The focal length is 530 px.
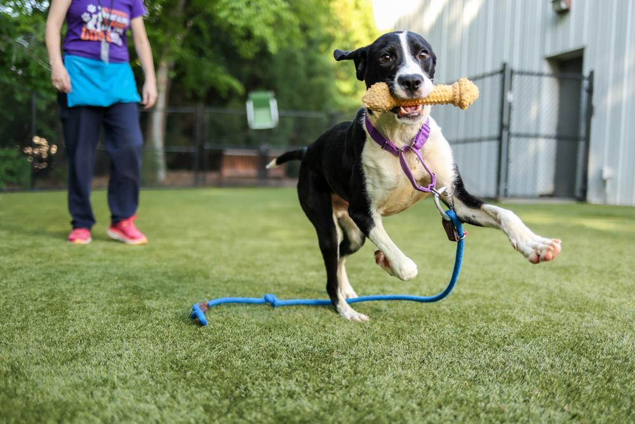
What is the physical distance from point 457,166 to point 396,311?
712 millimetres

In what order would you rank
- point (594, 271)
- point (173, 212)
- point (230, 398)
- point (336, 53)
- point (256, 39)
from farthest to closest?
point (256, 39) > point (173, 212) > point (594, 271) > point (336, 53) > point (230, 398)

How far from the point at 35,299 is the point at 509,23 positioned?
33.1 ft

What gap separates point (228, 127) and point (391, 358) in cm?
1777

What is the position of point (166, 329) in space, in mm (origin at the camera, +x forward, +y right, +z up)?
(2059, -589, -457)

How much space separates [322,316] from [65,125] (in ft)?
9.56

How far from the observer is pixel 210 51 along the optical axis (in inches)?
685

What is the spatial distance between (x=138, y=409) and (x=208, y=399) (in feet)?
0.59

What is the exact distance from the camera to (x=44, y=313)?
2205 mm

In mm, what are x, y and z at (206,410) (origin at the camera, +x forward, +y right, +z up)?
(1361, -285, -512)

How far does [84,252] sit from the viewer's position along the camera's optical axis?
3715mm

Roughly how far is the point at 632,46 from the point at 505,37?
9.15ft

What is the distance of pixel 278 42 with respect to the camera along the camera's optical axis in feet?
54.4

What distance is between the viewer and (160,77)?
14820mm

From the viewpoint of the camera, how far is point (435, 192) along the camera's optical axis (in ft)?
6.98

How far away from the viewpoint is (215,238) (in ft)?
16.1

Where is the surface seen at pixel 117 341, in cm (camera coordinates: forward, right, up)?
(190, -72, -47)

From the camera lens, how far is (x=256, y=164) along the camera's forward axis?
53.6 feet

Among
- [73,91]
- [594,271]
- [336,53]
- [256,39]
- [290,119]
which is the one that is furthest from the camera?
[290,119]

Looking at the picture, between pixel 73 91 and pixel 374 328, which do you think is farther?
pixel 73 91

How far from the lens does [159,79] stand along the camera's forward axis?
14.8 meters

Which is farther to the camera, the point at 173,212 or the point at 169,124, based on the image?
the point at 169,124

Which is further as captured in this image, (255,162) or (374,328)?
(255,162)
